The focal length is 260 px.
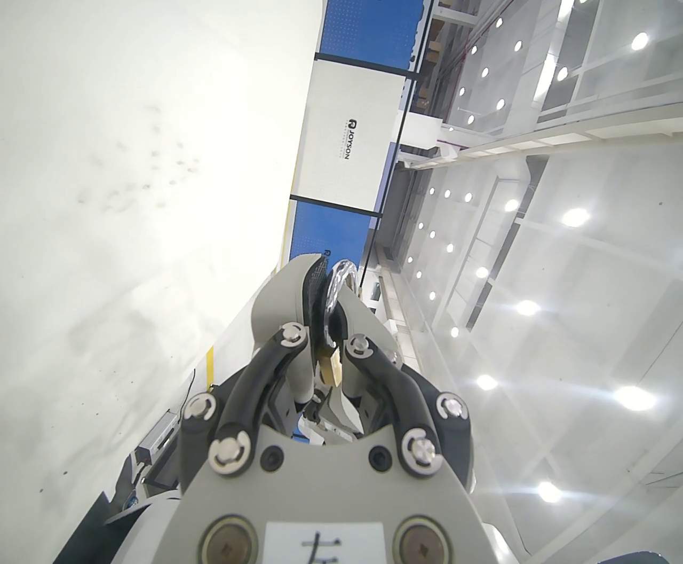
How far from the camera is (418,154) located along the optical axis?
34.888ft

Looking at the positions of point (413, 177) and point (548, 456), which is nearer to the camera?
point (548, 456)

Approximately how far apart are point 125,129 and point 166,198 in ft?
0.205

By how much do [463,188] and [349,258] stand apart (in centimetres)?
820.0

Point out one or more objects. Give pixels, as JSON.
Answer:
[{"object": "lock", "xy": [330, 368]}]

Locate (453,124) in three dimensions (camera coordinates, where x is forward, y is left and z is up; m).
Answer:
(9.318, -4.591, 5.929)

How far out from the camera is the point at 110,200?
156 millimetres

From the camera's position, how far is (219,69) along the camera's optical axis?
0.224 metres

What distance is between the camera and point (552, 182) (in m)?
5.699

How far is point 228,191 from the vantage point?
313mm

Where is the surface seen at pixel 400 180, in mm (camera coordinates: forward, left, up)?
(10901, -2958, 4396)

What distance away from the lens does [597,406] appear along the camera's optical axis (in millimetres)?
4215

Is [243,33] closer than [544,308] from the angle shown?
Yes

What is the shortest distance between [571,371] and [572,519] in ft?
9.315

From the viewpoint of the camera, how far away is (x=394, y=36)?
2.277 m

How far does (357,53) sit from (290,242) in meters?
2.108

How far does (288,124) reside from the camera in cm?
47.8

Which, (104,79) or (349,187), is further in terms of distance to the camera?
(349,187)
